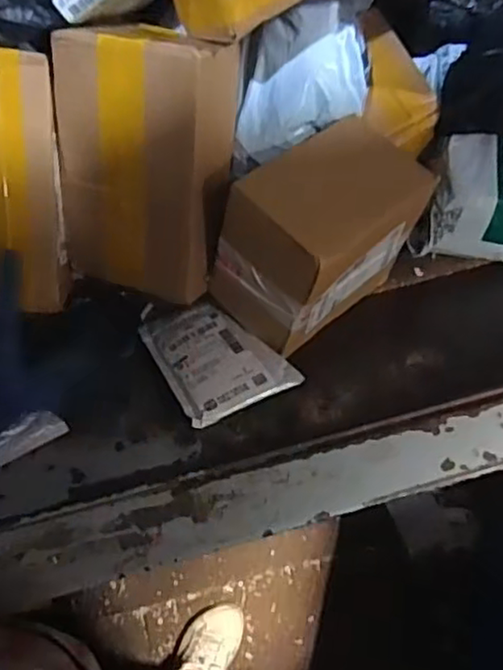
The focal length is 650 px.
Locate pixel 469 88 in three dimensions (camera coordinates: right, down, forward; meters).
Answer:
(0.227, -0.258, 0.695)

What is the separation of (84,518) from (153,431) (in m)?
0.10

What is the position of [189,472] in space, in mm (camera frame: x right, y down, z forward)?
(-56, 120, 561)

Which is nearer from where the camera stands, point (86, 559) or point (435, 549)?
point (86, 559)

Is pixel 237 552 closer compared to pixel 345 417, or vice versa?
pixel 345 417

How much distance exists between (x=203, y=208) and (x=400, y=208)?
0.606ft

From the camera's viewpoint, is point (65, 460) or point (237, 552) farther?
point (237, 552)

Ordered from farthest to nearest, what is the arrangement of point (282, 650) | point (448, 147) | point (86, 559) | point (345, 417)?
point (282, 650)
point (448, 147)
point (345, 417)
point (86, 559)

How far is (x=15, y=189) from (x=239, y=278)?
0.23 m

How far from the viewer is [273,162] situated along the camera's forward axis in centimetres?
58.9

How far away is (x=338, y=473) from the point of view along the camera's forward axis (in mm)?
559

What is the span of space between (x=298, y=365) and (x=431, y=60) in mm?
399

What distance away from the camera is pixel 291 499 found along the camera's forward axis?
21.73 inches

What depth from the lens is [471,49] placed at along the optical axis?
70.9cm

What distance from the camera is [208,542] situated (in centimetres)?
54.0

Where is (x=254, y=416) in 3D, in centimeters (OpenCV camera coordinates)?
(0.1, 7.6, 59.8)

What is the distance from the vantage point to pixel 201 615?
127.3cm

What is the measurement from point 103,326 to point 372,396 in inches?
11.58

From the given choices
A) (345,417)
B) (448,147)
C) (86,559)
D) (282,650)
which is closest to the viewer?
(86,559)

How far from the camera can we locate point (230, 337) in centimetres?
65.2

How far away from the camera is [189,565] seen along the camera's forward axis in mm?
1312

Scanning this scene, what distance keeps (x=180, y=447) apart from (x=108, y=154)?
28.2cm

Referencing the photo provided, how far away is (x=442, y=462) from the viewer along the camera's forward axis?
22.27 inches
